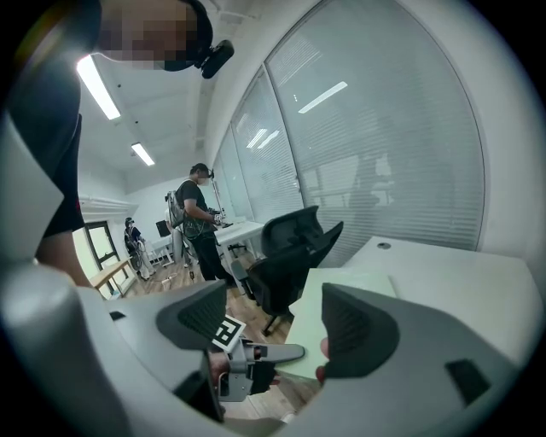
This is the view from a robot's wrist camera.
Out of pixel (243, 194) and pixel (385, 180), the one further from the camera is pixel (243, 194).
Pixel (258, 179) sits 4.8 feet from the camera.
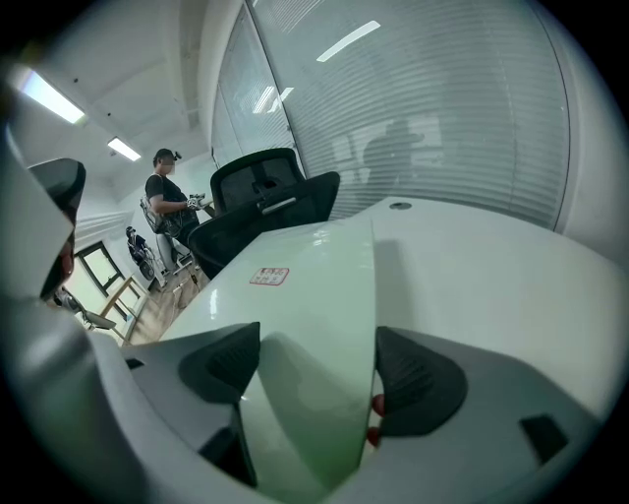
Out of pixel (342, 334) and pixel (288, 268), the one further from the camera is pixel (288, 268).
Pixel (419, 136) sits 1.0 feet from the camera.
